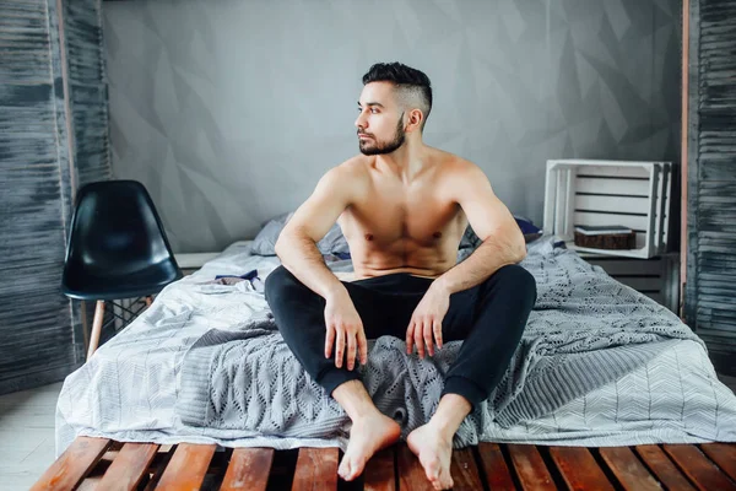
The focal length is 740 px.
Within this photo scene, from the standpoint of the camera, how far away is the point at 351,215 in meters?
2.29

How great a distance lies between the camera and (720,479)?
5.24 feet

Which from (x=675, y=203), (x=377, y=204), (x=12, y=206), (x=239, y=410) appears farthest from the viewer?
(x=675, y=203)

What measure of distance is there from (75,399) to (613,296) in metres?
1.69

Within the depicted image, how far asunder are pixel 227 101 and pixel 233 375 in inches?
93.1

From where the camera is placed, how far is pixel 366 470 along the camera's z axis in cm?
166

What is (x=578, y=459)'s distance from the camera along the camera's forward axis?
1714 millimetres

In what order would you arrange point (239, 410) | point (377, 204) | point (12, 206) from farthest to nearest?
1. point (12, 206)
2. point (377, 204)
3. point (239, 410)

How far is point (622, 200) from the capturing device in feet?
12.5

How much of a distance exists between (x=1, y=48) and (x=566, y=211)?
272 cm

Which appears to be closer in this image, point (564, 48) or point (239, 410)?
point (239, 410)

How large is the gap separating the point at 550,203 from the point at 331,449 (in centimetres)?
243

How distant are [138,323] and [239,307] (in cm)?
33

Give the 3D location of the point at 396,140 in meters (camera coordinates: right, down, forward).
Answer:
(0.09, -0.31, 2.21)

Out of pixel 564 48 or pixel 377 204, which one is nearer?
pixel 377 204

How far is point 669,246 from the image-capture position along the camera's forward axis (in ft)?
12.2

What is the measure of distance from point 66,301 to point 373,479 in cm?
196

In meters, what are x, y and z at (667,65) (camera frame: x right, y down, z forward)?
(1.57, -0.94, 3.88)

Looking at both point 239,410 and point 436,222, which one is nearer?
point 239,410

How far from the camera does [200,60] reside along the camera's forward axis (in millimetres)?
3920

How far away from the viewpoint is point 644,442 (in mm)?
1791

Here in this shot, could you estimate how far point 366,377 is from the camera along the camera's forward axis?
1865 millimetres

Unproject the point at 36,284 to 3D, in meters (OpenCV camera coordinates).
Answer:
(-1.35, 0.16, 3.02)
